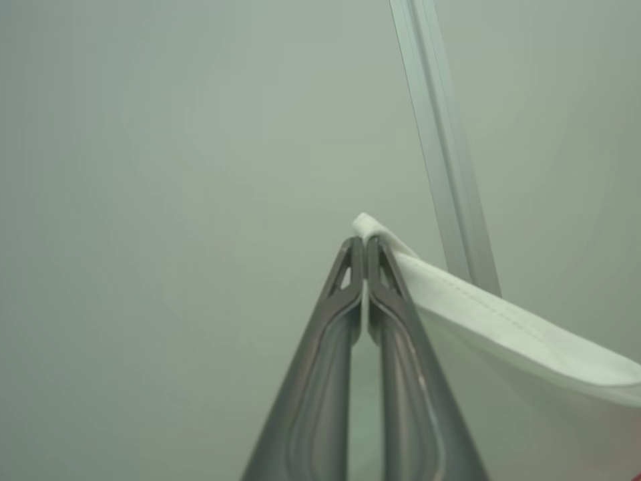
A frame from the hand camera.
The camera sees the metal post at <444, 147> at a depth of 43 cm.
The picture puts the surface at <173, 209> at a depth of 38 cm.
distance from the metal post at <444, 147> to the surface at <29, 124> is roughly 49 cm
